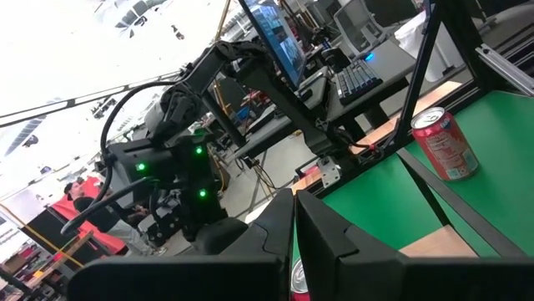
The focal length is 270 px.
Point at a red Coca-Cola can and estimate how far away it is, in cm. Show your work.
Position in the image: (436, 132)
Edges: (423, 111), (464, 177)
Apparent size = √((464 - 423)² + (177 - 111)²) = 78 px
True size ≈ 13.0 cm
Depth = focal length × true size / apparent size = 270 × 13.0 / 78 = 45.0 cm
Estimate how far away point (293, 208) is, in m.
0.09
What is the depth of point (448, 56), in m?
2.61
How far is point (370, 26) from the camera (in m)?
3.54
